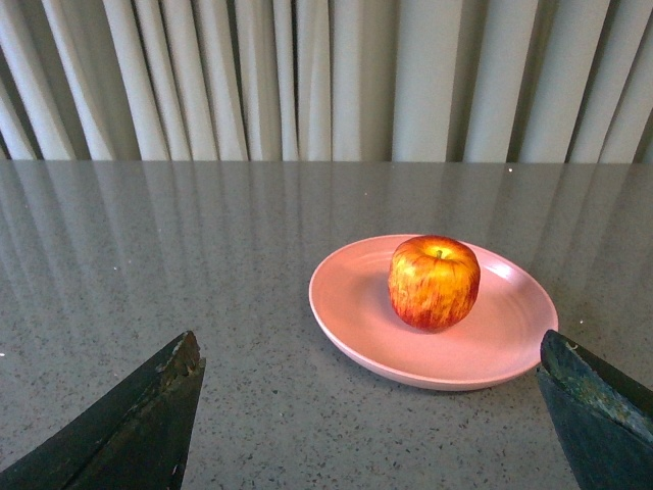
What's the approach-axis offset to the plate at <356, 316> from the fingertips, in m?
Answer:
0.190
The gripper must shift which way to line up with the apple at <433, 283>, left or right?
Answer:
right
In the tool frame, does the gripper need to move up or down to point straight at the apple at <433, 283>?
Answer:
down
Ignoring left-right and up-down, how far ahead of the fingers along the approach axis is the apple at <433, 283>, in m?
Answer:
0.161
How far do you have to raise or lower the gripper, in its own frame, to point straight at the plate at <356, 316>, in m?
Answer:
down 0.148
